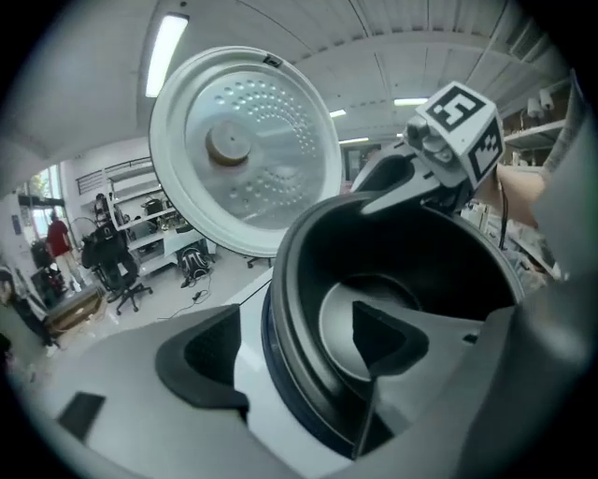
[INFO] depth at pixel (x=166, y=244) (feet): 5.2
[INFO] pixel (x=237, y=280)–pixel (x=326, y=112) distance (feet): 6.5
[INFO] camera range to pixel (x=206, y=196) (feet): 0.4
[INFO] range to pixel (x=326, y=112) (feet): 0.7
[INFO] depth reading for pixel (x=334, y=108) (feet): 9.2
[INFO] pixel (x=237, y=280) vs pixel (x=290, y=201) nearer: pixel (x=290, y=201)
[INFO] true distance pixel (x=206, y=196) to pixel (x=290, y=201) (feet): 0.4
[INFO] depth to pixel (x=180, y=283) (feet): 5.6
